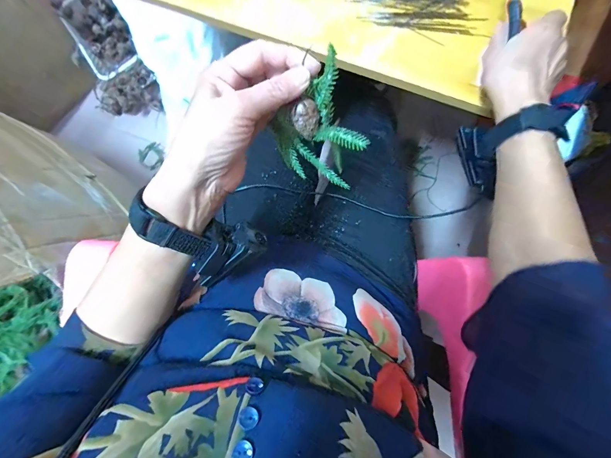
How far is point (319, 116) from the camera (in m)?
0.201
